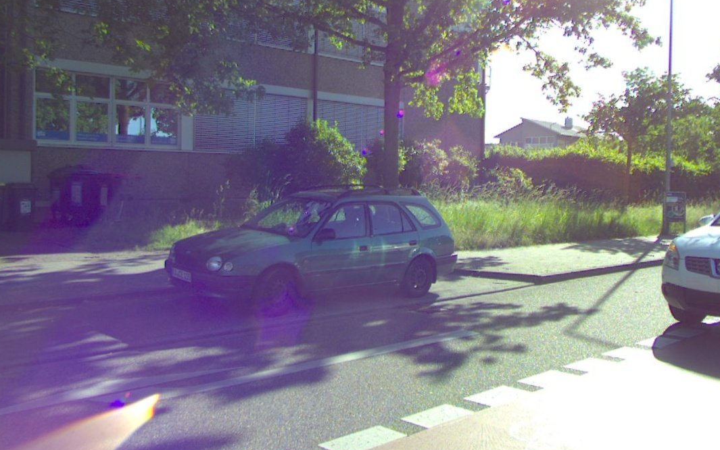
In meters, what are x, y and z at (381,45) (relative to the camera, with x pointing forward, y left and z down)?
(16.76, -0.54, -4.36)

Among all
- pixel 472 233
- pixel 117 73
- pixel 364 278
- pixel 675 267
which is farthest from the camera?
pixel 117 73

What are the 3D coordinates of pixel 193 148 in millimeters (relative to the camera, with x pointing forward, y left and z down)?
(21699, 5492, -2421)

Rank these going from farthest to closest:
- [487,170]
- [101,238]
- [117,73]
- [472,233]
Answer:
[487,170] → [117,73] → [472,233] → [101,238]

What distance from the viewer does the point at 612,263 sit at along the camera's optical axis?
12868mm

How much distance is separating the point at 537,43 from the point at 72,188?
1289 cm

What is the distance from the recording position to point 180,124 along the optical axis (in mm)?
21487

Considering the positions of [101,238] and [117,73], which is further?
[117,73]

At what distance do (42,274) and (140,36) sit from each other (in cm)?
384

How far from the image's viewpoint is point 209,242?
781cm

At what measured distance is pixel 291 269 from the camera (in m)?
7.89

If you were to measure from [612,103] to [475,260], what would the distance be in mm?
14400

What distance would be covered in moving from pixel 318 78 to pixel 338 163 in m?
8.21

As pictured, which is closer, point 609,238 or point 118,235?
point 118,235

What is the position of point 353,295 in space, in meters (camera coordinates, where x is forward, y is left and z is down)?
(9.09, 0.09, 0.91)

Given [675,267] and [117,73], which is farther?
[117,73]

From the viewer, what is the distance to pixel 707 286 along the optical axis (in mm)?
7195

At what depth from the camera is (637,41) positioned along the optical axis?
56.8 feet

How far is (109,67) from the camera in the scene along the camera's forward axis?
1948 centimetres

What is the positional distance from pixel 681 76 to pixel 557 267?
1621cm

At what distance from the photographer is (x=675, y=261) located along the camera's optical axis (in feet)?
25.6

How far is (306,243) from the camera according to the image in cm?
798

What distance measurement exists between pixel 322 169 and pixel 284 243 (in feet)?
33.5
